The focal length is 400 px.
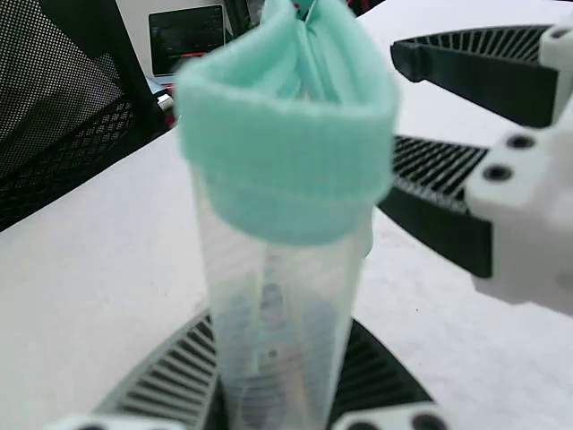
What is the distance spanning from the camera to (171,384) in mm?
86

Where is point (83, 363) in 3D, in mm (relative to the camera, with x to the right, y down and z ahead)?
(-125, 91, 249)

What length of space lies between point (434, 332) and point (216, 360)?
7.07 inches

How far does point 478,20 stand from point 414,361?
0.415 m

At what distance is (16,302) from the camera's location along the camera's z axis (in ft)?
0.949

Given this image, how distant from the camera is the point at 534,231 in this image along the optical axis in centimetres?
7.6

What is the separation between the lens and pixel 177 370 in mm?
89

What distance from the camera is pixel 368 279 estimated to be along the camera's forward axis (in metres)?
0.265

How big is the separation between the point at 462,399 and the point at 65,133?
0.699m

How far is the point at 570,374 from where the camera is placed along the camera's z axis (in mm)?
208

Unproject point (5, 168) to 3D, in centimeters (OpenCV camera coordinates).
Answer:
(-45.1, -7.4, 65.0)

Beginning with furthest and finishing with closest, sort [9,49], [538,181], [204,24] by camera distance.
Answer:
[204,24], [9,49], [538,181]

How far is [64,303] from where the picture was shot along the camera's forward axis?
283mm

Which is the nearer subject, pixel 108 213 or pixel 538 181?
pixel 538 181

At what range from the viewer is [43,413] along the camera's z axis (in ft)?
0.764

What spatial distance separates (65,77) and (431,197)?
2.280 ft

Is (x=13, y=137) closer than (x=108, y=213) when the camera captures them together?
No

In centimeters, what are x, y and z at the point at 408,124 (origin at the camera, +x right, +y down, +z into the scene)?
(10.9, -8.2, 36.4)

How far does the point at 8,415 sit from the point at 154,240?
138 millimetres

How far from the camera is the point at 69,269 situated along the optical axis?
0.996ft

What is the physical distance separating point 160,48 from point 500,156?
1300 mm

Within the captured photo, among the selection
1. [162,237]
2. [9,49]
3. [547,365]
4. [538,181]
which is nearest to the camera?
[538,181]

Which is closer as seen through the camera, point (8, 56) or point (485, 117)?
point (485, 117)
